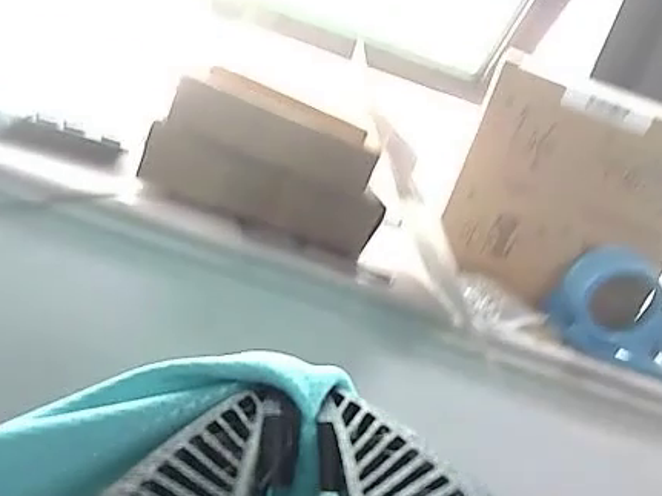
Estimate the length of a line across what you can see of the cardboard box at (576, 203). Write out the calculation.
True size ≈ 19.9 cm
Edge pixels: (538, 303), (620, 91)
Apparent size = sqrt((620 - 538)^2 + (303 - 91)^2) = 227 px
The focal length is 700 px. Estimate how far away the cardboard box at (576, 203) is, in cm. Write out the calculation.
Depth = focal length * true size / apparent size = 700 * 19.9 / 227 = 61.4 cm
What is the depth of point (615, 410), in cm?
59.2
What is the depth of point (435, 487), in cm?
9.9
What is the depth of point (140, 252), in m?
0.558
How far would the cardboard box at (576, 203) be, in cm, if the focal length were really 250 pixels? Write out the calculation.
Depth = focal length * true size / apparent size = 250 * 19.9 / 227 = 21.9 cm
